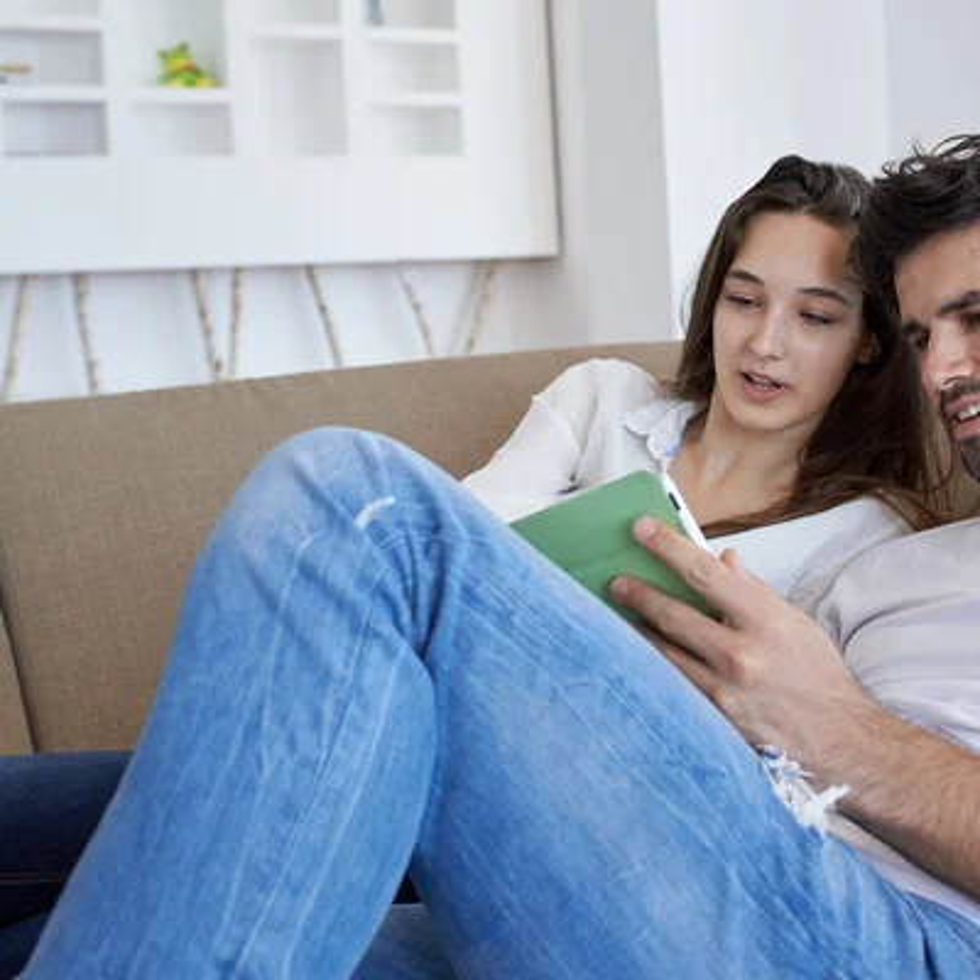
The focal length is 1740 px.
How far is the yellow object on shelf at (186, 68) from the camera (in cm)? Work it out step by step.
Opposite edges: (157, 79), (216, 79)
True span: about 10.5 cm
Apparent span = 216 - 157 = 59 px
Depth = focal length * true span / apparent span = 1740 * 10.5 / 59 = 309.7 cm
